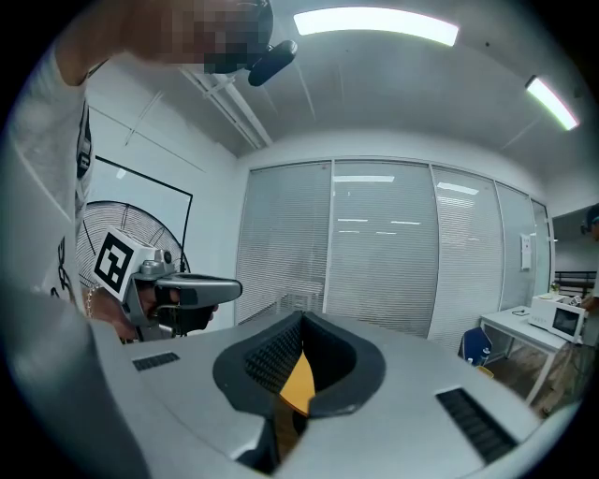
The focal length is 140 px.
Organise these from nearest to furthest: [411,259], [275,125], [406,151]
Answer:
[411,259]
[406,151]
[275,125]

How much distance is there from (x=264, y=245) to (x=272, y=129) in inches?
75.27

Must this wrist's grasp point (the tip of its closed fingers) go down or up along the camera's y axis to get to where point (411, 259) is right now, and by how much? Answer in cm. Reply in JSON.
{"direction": "down", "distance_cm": 14.2}

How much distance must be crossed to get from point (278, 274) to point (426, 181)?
6.660 feet

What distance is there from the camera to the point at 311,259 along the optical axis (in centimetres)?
148.5

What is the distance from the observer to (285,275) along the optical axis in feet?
5.034

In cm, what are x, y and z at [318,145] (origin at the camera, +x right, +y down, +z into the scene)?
(24.1, -127.4, 168.6)

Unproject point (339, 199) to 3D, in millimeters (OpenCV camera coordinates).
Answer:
(427, -448, 1507)

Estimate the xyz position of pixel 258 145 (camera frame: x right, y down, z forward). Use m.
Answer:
(-0.655, -1.479, 1.918)

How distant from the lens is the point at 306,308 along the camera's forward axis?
4.634 ft

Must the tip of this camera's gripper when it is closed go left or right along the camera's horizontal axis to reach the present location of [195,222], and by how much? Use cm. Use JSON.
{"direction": "left", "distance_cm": 126.2}

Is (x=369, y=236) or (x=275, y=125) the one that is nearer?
(x=369, y=236)

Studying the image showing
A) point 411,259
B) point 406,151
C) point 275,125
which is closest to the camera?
point 411,259

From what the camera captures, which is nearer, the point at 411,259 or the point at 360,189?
the point at 411,259

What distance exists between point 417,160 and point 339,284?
5.716 ft

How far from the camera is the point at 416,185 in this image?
4.191 ft

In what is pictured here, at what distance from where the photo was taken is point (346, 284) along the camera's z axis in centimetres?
134.2

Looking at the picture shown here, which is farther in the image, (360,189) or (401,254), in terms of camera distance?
(360,189)

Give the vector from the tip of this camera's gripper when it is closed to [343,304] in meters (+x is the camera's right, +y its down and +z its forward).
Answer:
(0.440, 0.596, 1.208)

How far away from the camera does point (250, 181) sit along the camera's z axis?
1.891 meters

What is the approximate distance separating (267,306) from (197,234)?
47.28 inches

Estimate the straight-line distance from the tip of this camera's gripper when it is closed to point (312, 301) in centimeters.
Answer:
143.7

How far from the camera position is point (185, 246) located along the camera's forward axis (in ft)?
4.420

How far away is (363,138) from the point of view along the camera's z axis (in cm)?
153.7

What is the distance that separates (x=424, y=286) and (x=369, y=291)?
0.584m

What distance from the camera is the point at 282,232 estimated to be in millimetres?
1626

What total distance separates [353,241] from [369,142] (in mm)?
1329
